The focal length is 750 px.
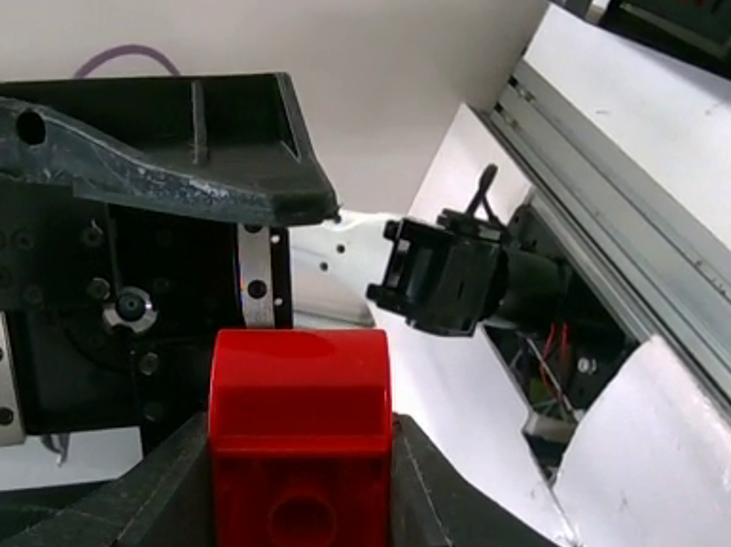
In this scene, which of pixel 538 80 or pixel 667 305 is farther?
pixel 538 80

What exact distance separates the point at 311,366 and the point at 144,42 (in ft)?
2.178

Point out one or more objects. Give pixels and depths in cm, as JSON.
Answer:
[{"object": "red brick", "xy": [300, 481], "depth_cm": 12.3}]

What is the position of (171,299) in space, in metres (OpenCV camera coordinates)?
(-0.059, 0.008, 0.223)

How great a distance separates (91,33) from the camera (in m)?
0.701

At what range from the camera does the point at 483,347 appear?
682 millimetres

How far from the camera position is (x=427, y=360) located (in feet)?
2.544

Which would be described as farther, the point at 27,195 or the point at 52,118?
the point at 27,195

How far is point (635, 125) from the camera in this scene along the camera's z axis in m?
0.566

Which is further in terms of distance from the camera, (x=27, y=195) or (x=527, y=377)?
(x=527, y=377)

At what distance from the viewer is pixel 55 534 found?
0.081 m

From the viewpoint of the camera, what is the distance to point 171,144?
19.0cm

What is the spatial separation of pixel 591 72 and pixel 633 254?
176 mm

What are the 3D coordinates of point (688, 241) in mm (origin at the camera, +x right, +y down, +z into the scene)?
(211, -20, 497)

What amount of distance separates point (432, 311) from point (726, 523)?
0.221m

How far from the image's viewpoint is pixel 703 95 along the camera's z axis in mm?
509

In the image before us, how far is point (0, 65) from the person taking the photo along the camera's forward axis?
0.697 metres
